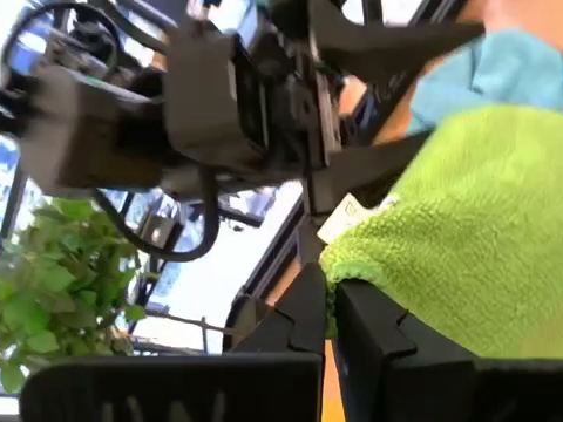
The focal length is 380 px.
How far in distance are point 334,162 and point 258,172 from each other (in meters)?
0.048

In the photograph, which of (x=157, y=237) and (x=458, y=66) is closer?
(x=458, y=66)

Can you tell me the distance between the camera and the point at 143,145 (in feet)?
0.667

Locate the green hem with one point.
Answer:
(504,235)

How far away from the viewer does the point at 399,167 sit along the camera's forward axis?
18.5 centimetres

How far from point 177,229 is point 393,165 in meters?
1.845

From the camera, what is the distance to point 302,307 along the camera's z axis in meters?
0.073

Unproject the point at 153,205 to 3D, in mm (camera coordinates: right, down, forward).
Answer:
(-663, -27, 1989)

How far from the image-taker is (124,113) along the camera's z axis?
0.629ft

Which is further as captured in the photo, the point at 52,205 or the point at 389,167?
the point at 52,205

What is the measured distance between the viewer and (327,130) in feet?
0.683

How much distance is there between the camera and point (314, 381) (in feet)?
0.113

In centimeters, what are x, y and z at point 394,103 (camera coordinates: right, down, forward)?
(17.1, -16.2, 56.8)

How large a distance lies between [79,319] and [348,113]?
1.608 ft

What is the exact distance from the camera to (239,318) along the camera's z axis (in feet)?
2.008

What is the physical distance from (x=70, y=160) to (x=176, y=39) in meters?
0.075

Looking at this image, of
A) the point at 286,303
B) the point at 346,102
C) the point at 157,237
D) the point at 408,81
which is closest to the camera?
the point at 286,303

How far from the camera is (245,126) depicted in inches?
6.85
